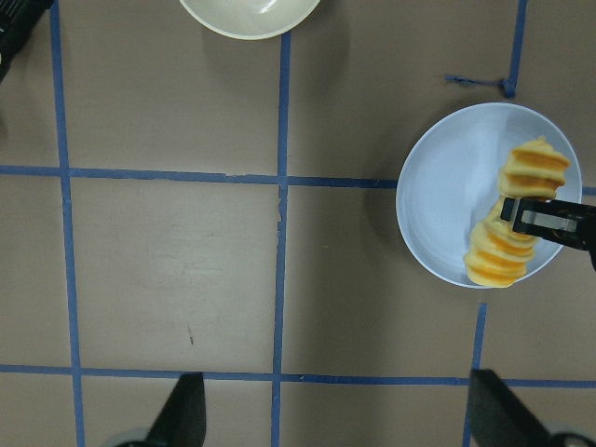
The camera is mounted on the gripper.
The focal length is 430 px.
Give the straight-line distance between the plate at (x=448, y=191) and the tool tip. 36.7 cm
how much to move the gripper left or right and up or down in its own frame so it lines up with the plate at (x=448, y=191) 15.0 cm right, 5.8 cm up
